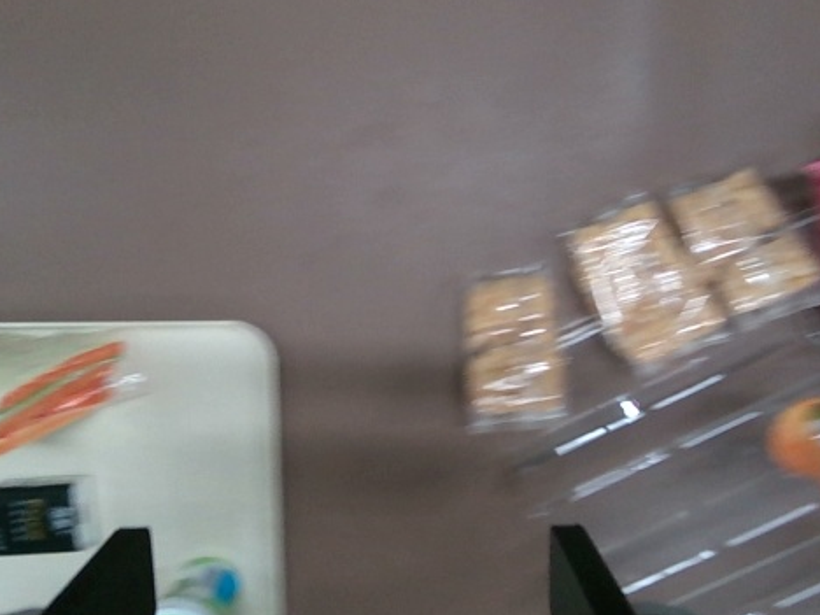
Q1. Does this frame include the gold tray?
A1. no

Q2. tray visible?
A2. yes

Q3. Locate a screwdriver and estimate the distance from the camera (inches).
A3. I can't tell, because I don't see any screwdriver.

